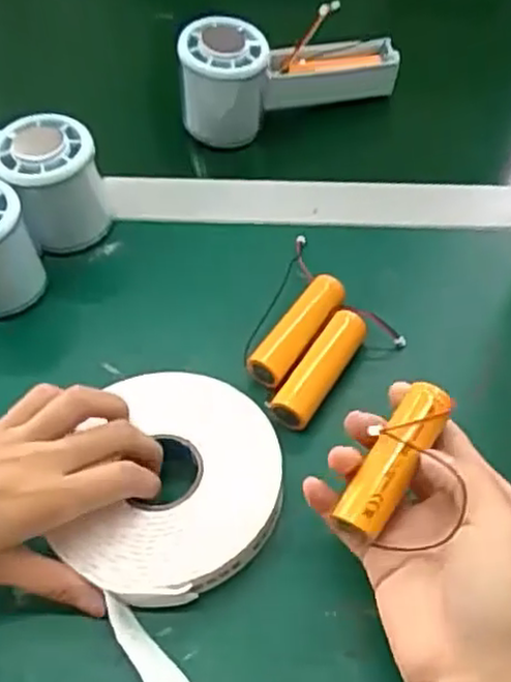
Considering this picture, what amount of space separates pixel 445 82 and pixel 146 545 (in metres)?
0.664

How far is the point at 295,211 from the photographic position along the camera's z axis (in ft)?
1.614

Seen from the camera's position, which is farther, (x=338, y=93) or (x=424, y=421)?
(x=338, y=93)

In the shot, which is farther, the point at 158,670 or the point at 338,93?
the point at 338,93

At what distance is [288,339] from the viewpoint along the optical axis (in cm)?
40.0

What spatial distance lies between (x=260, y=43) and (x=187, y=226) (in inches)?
5.05

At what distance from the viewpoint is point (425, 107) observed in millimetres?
850

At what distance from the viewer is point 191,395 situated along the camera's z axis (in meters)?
0.409

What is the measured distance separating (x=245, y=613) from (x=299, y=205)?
0.908ft

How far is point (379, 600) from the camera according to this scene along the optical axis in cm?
28.5

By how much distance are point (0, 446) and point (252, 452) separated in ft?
0.618

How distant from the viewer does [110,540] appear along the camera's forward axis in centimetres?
33.2

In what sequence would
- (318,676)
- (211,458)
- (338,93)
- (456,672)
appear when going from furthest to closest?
(338,93), (211,458), (318,676), (456,672)

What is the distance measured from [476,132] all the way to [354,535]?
676 millimetres

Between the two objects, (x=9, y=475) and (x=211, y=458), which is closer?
(x=9, y=475)

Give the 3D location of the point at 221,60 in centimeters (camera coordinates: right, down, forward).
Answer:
(-1.9, -17.1, 49.5)

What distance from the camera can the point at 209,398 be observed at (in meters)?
0.420

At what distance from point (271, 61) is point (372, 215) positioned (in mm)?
127

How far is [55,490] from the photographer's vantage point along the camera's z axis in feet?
1.021

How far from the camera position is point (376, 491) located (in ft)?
0.958

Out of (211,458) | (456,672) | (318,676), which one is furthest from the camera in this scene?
(211,458)

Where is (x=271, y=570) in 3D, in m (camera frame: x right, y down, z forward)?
(0.008, 0.111, 0.335)

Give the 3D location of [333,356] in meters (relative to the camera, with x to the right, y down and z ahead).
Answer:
(0.043, 0.010, 0.398)
